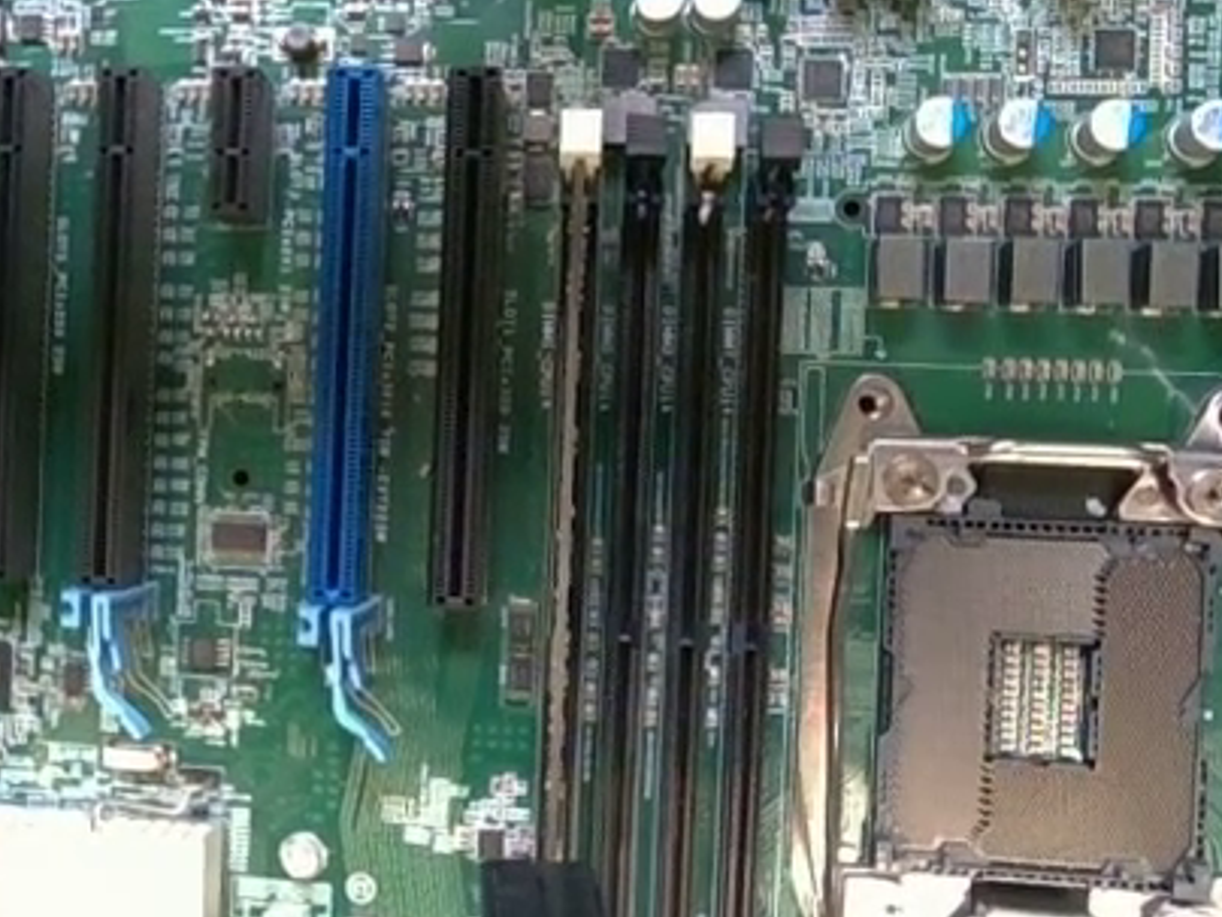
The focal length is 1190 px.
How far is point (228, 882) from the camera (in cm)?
21.1
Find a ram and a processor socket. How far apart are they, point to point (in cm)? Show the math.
Ram: at (570, 494), depth ≈ 20.0 cm
Processor socket: at (1051, 679), depth ≈ 19.4 cm
Offset in the image plane ≈ 8.4 cm
Depth offset = 20.0 - 19.4 = 0.6 cm
Straight-line distance = √(offset in the image plane² + depth offset²) = √(8.4² + 0.6²) = 8.4 cm
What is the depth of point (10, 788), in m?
0.217
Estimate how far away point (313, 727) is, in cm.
21.0
